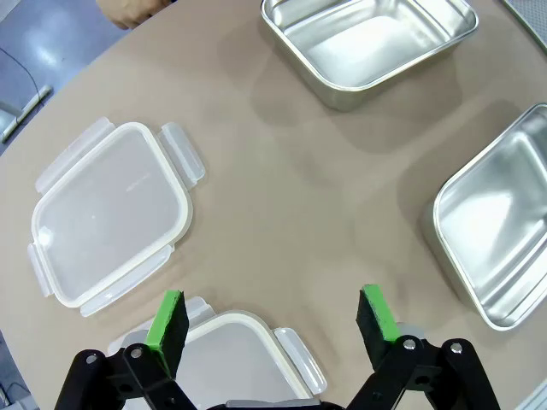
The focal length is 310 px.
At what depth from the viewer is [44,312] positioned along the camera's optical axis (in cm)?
27.2

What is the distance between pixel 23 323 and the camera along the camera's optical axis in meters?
0.274

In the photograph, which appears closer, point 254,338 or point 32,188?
point 254,338

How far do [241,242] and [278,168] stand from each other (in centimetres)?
6.9

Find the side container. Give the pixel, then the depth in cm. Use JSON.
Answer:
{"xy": [500, 231], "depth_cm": 23.1}

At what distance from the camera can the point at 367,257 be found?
245 millimetres

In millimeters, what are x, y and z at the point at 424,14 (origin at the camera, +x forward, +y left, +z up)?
(256, -161, 209)

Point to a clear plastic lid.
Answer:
(232, 363)

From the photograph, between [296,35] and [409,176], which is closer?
[409,176]

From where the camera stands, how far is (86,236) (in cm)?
27.0

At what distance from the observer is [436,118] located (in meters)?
0.252

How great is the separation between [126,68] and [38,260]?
240 millimetres

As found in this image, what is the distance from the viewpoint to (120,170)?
272 millimetres

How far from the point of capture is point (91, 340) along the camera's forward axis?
0.262 m

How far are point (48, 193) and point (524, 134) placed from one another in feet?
1.651

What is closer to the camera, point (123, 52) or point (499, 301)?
point (499, 301)

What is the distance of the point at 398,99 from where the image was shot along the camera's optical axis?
25.7cm

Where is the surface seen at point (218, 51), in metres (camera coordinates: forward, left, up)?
(0.282, 0.056, 0.160)

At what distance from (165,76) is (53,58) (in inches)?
73.12
